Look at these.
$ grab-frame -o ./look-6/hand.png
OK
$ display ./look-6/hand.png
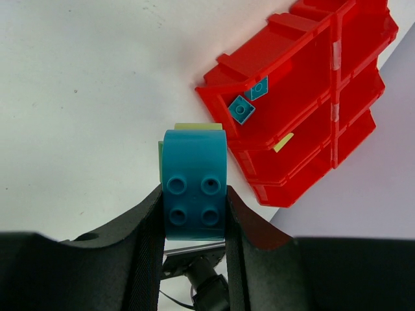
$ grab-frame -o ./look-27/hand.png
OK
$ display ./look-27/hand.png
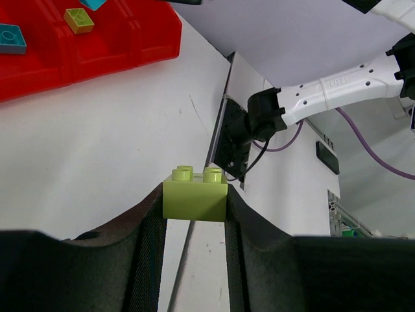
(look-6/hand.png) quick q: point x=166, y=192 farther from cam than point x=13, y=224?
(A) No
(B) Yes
(A) No
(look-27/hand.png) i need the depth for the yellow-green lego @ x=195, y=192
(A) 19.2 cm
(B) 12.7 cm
(B) 12.7 cm
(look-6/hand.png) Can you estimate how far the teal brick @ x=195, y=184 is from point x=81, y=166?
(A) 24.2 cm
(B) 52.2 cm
(A) 24.2 cm
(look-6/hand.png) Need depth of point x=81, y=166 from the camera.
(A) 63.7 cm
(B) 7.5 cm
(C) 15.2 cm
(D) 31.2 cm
(D) 31.2 cm
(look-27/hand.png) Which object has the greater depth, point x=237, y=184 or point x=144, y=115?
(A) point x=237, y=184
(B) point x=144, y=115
(A) point x=237, y=184
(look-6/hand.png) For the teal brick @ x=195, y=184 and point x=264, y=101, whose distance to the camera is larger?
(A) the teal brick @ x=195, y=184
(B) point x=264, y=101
(B) point x=264, y=101
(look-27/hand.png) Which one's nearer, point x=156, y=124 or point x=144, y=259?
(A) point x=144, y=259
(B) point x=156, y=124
(A) point x=144, y=259
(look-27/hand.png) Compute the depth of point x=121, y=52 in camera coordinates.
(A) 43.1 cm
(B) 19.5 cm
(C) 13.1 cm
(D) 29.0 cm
(A) 43.1 cm
